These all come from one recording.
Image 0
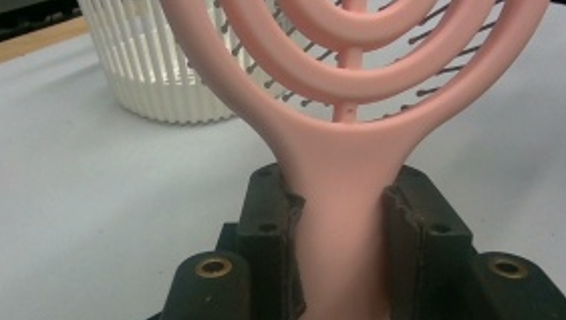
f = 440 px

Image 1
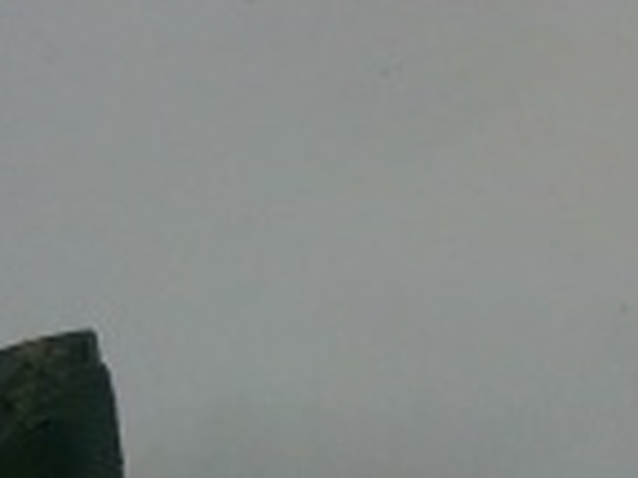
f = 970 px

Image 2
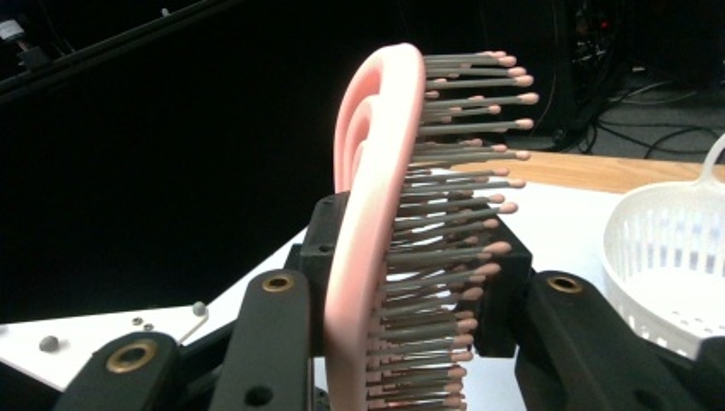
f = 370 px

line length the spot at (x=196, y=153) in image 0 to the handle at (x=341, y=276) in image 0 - 19.3 cm
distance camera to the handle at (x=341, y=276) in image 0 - 8.6 cm
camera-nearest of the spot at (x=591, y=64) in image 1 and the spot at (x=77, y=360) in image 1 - the spot at (x=77, y=360) in image 1
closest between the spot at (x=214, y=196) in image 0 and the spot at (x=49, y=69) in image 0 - the spot at (x=214, y=196) in image 0
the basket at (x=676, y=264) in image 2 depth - 25.2 cm
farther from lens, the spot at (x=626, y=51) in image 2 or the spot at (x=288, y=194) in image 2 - the spot at (x=626, y=51) in image 2
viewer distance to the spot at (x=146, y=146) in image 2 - 91.5 cm
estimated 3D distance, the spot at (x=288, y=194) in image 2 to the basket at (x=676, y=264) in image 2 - 108.2 cm
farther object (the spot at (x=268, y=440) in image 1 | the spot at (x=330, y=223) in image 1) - the spot at (x=330, y=223) in image 1
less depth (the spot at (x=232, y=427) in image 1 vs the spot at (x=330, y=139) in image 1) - the spot at (x=232, y=427) in image 1
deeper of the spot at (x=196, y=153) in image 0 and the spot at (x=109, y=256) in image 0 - the spot at (x=196, y=153) in image 0
